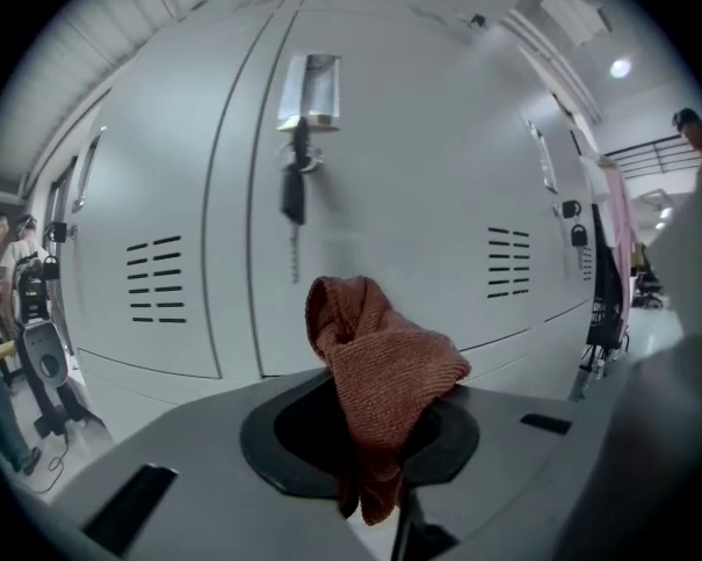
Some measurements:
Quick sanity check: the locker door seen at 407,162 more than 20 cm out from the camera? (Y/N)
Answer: N
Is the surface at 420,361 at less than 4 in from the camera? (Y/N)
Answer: Y
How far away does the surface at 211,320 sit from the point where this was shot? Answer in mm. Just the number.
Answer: 98
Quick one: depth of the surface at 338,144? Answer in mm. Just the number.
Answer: 104
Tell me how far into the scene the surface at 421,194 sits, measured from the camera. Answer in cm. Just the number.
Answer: 11.5
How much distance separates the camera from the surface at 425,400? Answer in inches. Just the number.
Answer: 2.6
